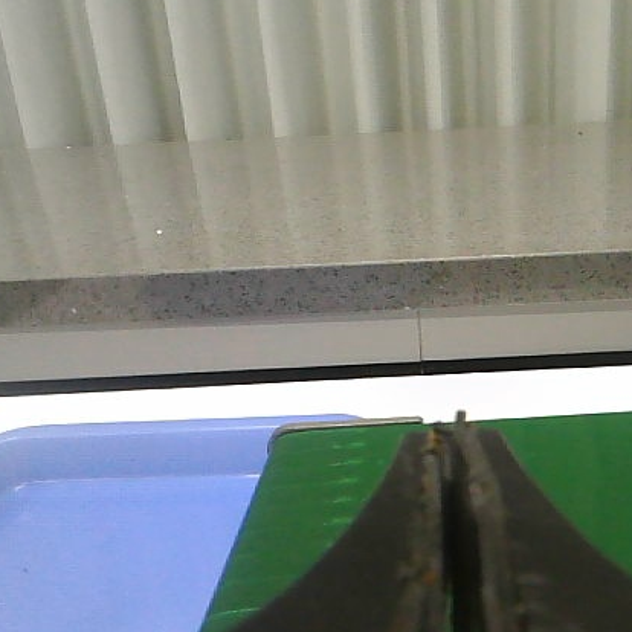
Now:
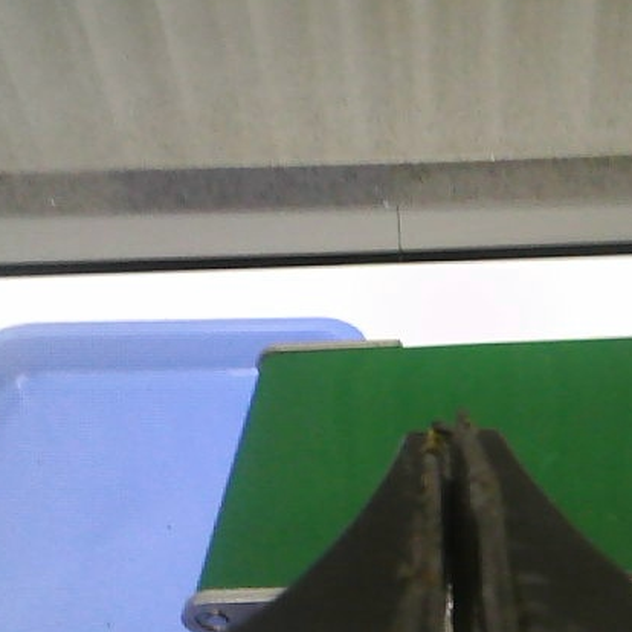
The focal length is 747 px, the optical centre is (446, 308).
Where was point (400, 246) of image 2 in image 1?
[421, 357]
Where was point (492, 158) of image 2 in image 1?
[513, 259]
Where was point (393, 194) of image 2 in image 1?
[414, 297]
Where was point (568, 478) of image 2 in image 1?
[615, 545]
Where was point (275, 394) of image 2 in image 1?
[286, 471]
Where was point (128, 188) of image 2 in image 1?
[150, 298]
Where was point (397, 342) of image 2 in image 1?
[419, 420]
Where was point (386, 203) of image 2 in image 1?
[407, 308]
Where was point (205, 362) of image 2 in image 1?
[213, 464]
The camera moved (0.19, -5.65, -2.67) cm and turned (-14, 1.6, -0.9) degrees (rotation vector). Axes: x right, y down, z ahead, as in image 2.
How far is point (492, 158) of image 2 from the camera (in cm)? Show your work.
Match in image 1: (513, 259)
Lens distortion: small
With the camera's turn undone = (513, 259) rotated by (14, -1.6, 0.9) degrees = (497, 70)
Disparity in y = 70 − 158 = -88 px
Pixels from centre = 70 − 308 = -238 px
Depth = (focal length × move down − pixels from centre × move ahead) ÷ disparity = (747 × (-5.65) − (-238) × (-2.67)) ÷ (-88) = (-4220.55 − 635.46) ÷ (-88) = -4856.01 ÷ (-88) = 55.2 cm
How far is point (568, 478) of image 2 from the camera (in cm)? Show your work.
Match in image 1: (615, 545)
Lens distortion: small
With the camera's turn undone = (615, 545) rotated by (14, -1.6, 0.9) degrees = (584, 357)
Disparity in y = 357 − 478 = -121 px
Pixels from centre = 357 − 308 = 49 px
Depth = (focal length × move down − pixels from centre × move ahead) ÷ disparity = (747 × (-5.65) − 49 × (-2.67)) ÷ (-121) = (-4220.55 − (-130.83)) ÷ (-121) = -4089.72 ÷ (-121) = 33.8 cm
